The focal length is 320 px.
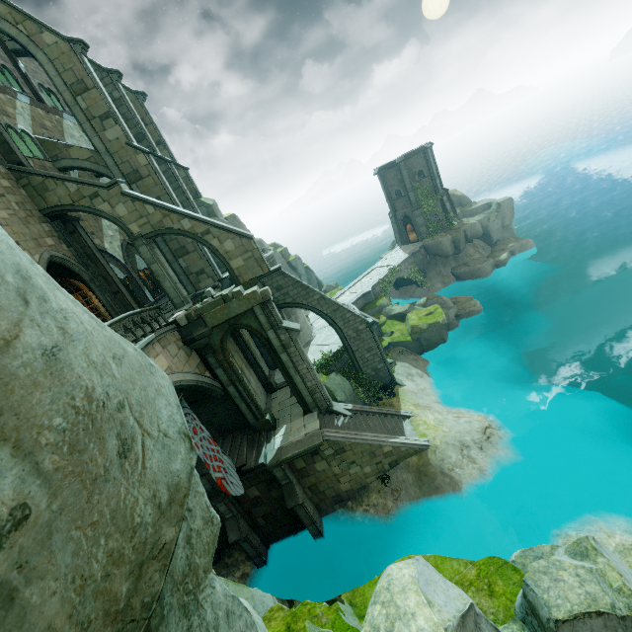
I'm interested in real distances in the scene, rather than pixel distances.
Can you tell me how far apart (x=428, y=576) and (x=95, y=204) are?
69.4ft

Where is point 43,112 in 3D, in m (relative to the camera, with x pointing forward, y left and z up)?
(21.53, 18.54, 13.89)

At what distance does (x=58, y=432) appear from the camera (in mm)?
933

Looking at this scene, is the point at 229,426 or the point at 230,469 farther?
the point at 229,426

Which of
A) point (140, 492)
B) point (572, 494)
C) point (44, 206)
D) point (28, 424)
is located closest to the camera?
point (28, 424)

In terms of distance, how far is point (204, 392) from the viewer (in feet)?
54.6

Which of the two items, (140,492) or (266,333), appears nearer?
(140,492)

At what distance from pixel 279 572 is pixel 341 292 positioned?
24.4 metres

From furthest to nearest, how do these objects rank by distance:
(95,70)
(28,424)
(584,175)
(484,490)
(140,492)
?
(584,175) > (95,70) > (484,490) > (140,492) > (28,424)

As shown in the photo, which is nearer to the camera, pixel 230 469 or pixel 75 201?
pixel 230 469

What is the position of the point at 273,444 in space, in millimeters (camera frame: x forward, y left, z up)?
(16875, 2294, -6882)

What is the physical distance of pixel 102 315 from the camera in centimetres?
2305

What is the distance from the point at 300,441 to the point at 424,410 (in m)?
8.59

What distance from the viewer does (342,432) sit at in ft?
54.4

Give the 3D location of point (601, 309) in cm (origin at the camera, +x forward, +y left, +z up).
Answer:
(3334, -3017, 68)

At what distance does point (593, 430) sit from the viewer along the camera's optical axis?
16.2 metres

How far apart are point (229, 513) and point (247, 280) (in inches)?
494

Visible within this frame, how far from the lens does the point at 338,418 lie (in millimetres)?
18109

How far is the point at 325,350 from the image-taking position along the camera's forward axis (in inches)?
958

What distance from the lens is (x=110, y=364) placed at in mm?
1221

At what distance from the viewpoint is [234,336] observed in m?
20.3

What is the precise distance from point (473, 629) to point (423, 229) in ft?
120

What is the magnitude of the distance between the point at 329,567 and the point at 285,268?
2707cm
